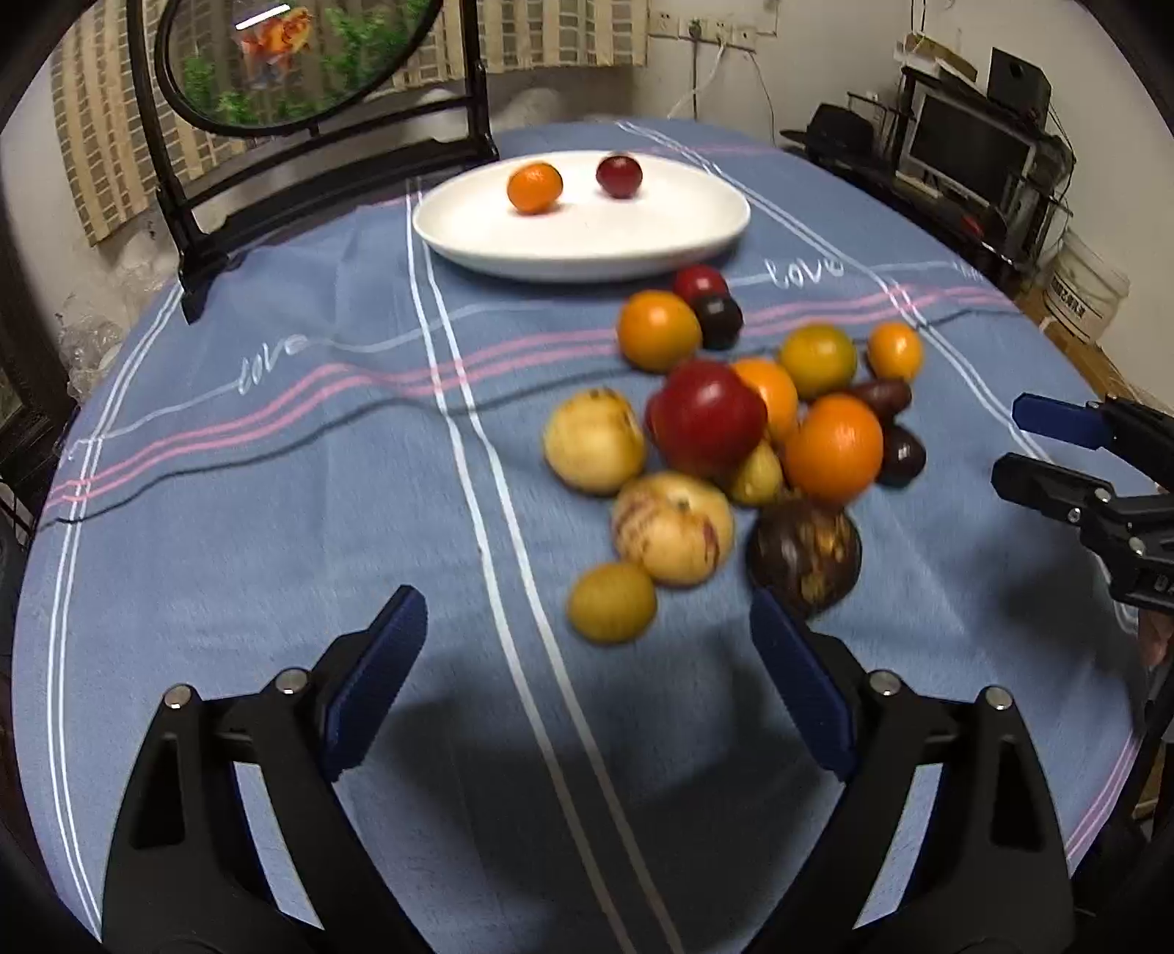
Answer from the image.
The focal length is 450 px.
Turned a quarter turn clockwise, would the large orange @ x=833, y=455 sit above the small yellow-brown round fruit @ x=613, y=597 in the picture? no
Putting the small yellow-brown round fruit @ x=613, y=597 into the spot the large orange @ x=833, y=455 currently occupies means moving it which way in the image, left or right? right
